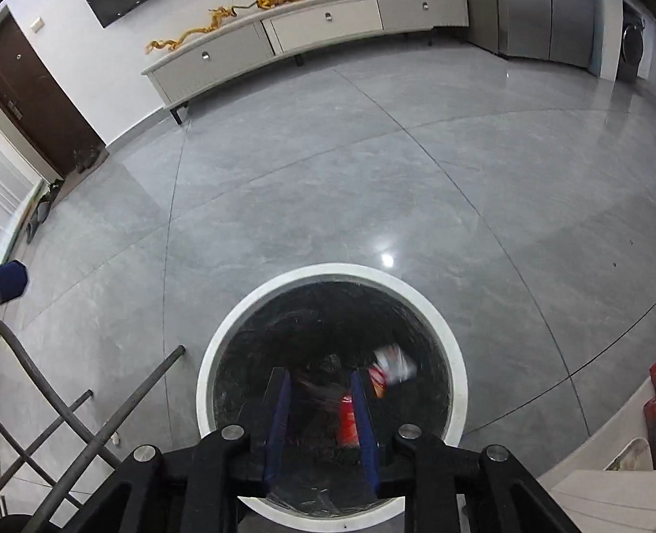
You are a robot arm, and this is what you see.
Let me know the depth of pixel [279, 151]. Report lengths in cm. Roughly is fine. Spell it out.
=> eighty-eight centimetres
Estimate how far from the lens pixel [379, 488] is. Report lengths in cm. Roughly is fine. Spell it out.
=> six centimetres
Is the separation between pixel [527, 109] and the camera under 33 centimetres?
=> no
